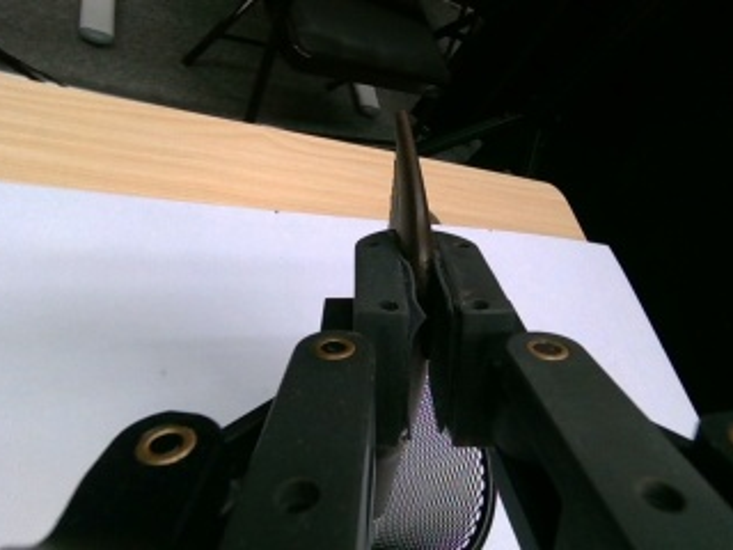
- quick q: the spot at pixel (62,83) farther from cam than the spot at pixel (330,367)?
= Yes
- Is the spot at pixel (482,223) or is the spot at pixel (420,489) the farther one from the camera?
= spot at pixel (482,223)
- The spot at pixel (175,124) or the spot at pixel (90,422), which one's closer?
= spot at pixel (90,422)
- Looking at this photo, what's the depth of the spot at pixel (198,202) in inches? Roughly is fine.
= 12
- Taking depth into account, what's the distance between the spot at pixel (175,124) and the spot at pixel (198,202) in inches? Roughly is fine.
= 3
